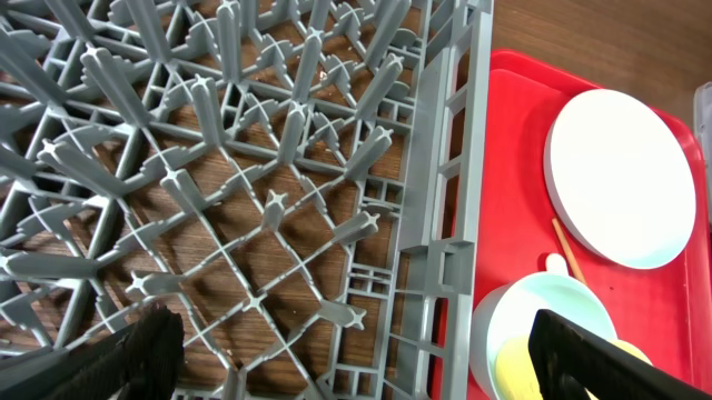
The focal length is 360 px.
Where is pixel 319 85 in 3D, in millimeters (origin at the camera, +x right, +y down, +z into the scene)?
(-30, -94, 291)

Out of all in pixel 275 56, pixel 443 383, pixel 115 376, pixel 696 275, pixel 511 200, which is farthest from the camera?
pixel 696 275

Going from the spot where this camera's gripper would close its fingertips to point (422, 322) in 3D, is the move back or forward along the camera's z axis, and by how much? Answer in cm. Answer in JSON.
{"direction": "forward", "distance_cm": 13.1}

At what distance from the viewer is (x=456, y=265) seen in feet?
0.697

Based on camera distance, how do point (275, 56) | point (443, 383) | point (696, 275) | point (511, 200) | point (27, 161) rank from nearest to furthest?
point (443, 383)
point (27, 161)
point (275, 56)
point (511, 200)
point (696, 275)

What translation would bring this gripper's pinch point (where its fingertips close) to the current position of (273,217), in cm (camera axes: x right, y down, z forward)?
(-4.8, -2.4, 11.7)

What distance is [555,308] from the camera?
296 millimetres

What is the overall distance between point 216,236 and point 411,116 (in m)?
0.184

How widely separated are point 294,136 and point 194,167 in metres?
0.091

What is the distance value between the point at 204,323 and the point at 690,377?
450 millimetres

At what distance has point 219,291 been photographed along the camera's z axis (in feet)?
0.832

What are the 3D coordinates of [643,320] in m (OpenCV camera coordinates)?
(0.280, 0.117, 0.348)

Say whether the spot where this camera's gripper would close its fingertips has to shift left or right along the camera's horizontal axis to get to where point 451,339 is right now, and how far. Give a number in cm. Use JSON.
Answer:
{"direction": "right", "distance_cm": 5.1}

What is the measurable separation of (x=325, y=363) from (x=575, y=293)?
201 millimetres

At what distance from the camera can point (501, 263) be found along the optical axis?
1.041ft

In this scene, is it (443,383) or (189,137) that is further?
(189,137)

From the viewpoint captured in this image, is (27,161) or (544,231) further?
(544,231)

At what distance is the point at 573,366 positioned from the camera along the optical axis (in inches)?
3.00

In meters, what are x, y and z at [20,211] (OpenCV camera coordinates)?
(-0.212, 0.007, 0.225)

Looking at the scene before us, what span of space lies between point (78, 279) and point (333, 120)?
20.6cm

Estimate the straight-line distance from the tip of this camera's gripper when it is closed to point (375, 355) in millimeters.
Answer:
191

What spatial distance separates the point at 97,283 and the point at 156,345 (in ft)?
0.606

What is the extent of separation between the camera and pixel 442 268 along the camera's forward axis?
22.0 cm

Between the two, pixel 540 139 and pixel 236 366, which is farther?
pixel 540 139

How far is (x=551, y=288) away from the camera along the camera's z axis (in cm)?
28.3

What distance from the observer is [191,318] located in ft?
0.787

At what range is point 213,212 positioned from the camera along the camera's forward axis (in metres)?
0.264
